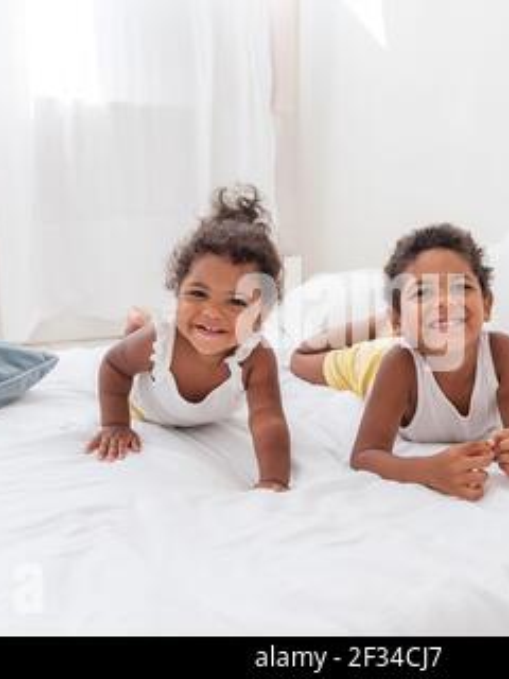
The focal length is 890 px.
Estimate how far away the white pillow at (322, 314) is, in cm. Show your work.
Edges: (264, 333), (382, 276)
True size ~ 28.9 cm
Apparent size = sqrt((382 - 264)**2 + (333 - 276)**2) = 131 px
Distance = focal length * true size / apparent size = 890 * 28.9 / 131 = 196.3 cm
